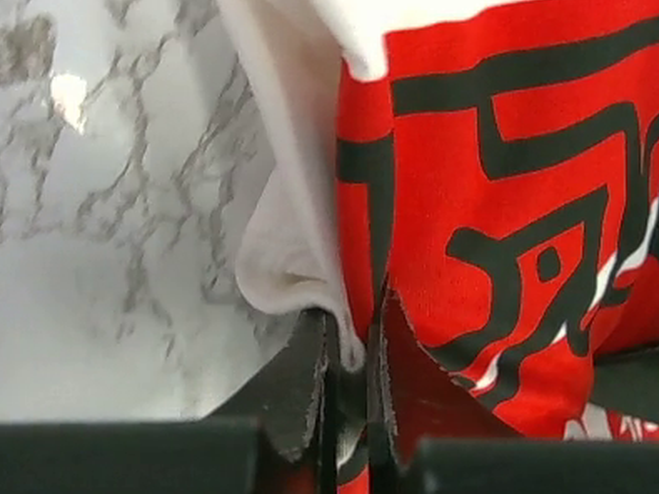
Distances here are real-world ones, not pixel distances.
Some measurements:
Length of the straight line joining point (x=157, y=386) and point (x=189, y=159)? Tell me briefly.
Answer: The distance from point (x=157, y=386) to point (x=189, y=159) is 4.7 centimetres.
Could you check if point (x=401, y=331) is closer to the camera than 6 centimetres?
Answer: No.
Estimate the camera's range to point (x=164, y=151). Tell me briefly.
Answer: The image puts point (x=164, y=151) at a depth of 12.1 centimetres.
Compute the depth of point (x=297, y=224) in camera coordinates. Tell me briefly.
Answer: The range from the camera to point (x=297, y=224) is 13.2 centimetres.
